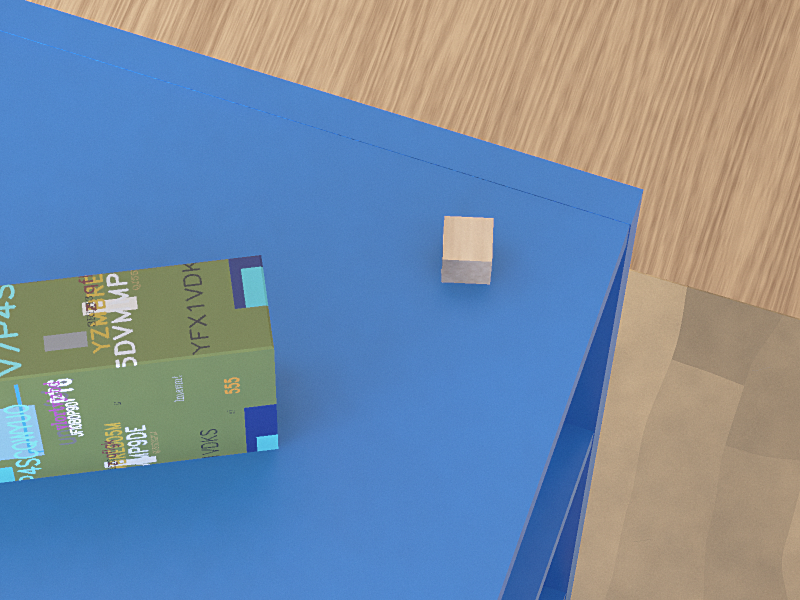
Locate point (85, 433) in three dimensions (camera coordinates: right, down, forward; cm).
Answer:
(-11.5, 4.9, 114.9)

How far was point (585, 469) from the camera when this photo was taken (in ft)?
4.738

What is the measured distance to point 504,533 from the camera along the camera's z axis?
117.3 cm

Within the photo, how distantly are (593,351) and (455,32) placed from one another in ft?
4.546

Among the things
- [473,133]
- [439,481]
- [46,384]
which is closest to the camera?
[46,384]

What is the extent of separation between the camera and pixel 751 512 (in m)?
1.831

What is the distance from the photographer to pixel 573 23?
2.706 meters

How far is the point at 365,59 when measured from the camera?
268.7 cm

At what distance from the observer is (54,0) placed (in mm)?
2708

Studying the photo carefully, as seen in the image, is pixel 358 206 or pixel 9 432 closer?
pixel 9 432

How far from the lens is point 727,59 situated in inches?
106.02

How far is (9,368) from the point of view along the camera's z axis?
110.3cm

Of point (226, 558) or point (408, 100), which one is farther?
point (408, 100)

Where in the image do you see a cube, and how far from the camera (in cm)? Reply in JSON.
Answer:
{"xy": [467, 250], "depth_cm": 120.5}

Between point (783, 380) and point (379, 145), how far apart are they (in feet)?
2.216

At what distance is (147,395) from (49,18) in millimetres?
211

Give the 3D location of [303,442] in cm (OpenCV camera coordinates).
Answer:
(-3.6, 5.4, 118.8)

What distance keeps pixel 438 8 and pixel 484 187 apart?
4.876ft
